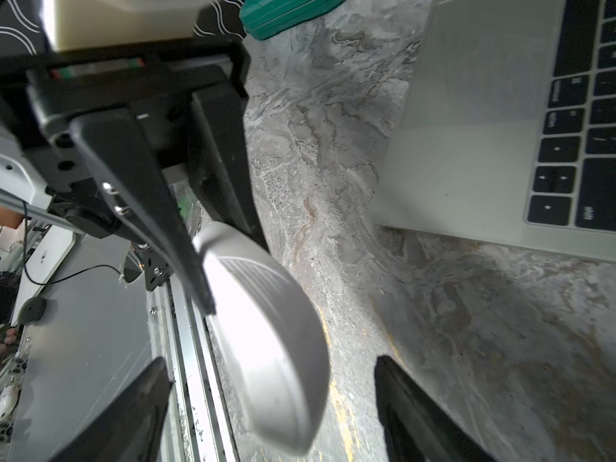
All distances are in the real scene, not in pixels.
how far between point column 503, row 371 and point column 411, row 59 Around 25.7 cm
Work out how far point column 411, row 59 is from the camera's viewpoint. Around 27.2 cm
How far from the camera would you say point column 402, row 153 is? Around 23.1 cm
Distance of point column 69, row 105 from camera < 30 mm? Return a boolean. False
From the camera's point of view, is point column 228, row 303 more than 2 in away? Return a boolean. True
